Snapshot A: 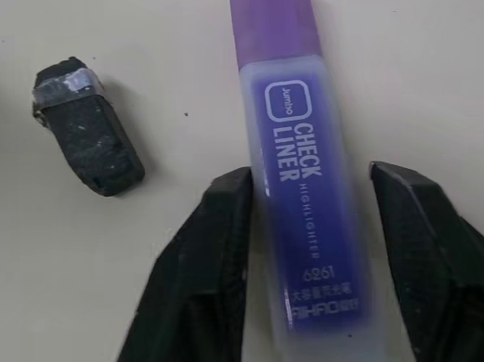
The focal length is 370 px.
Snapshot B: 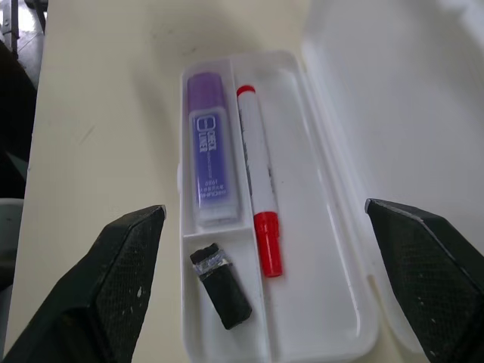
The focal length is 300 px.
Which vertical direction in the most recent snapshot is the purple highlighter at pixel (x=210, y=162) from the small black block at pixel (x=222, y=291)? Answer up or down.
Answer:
Up.
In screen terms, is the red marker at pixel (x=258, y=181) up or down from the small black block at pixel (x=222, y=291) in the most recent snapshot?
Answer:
Up.
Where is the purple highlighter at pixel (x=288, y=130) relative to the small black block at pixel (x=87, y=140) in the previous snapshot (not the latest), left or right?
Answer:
Right.
